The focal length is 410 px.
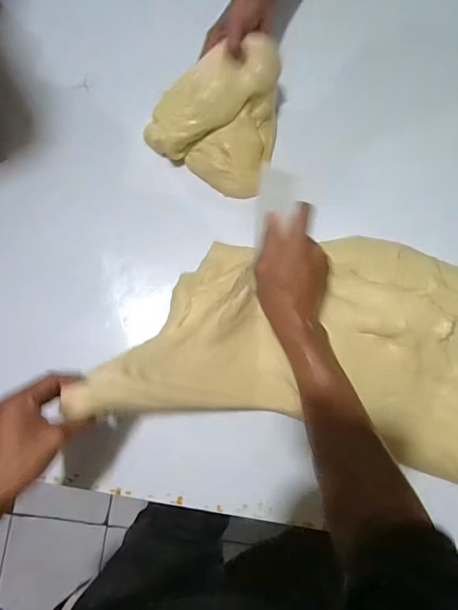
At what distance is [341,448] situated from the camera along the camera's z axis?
0.39 metres

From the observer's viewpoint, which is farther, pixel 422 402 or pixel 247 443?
pixel 247 443

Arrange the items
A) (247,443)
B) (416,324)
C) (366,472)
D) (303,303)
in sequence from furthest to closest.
(247,443)
(416,324)
(303,303)
(366,472)

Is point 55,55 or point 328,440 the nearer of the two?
point 328,440

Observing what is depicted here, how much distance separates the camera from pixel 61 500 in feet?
4.13

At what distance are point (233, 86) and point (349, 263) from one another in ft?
0.98

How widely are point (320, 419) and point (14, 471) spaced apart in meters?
0.29

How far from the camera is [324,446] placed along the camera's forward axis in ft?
1.29

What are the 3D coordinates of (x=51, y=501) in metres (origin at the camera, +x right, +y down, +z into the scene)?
(-0.543, 0.603, 1.247)

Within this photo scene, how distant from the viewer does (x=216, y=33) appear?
560 millimetres

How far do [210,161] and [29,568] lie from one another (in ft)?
4.45

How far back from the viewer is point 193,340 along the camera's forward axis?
1.723ft

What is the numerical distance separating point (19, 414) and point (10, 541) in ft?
3.80

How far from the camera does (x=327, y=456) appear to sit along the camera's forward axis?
0.39 metres

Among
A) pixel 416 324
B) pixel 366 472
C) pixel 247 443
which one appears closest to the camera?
pixel 366 472

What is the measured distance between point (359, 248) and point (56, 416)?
435 millimetres

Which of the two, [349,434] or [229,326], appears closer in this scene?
[349,434]

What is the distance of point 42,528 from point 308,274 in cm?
133.4

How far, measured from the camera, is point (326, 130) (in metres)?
0.71

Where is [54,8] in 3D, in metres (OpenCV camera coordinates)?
(-0.318, -0.541, 0.740)

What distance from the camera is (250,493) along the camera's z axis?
585mm

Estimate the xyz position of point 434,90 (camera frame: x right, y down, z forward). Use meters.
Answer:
(0.354, -0.370, 0.700)

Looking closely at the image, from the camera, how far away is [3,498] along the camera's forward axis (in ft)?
1.20
